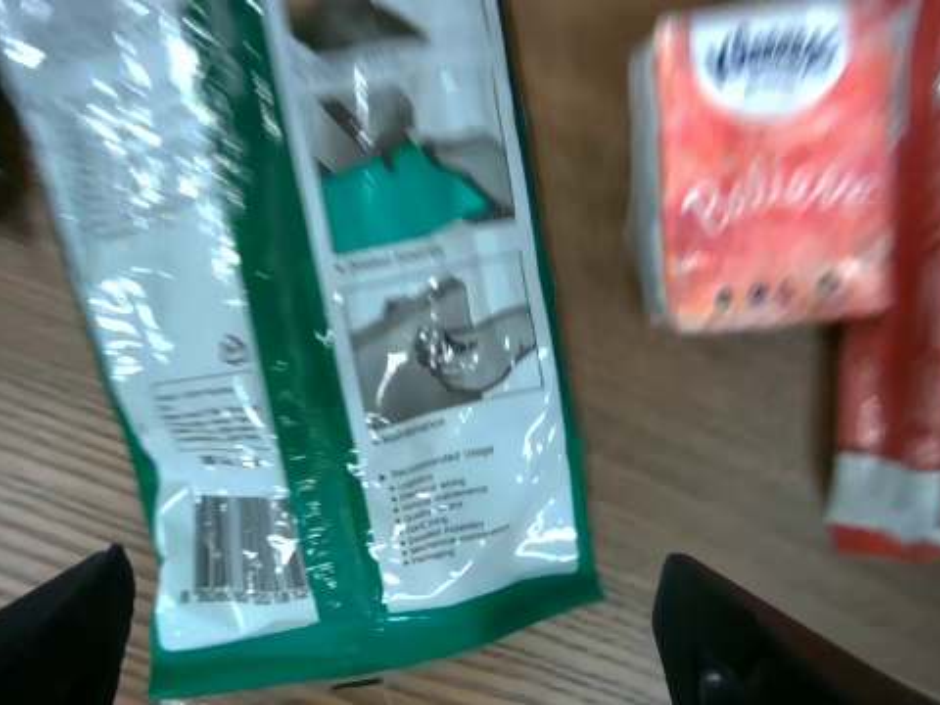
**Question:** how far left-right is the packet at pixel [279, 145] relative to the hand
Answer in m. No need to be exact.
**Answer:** left 0.03 metres

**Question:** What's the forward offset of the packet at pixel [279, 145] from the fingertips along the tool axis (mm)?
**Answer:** 110 millimetres

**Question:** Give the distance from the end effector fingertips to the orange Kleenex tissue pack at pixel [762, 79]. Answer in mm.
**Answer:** 134 millimetres

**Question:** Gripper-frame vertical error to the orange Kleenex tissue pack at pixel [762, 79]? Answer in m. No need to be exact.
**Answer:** up 0.07 metres

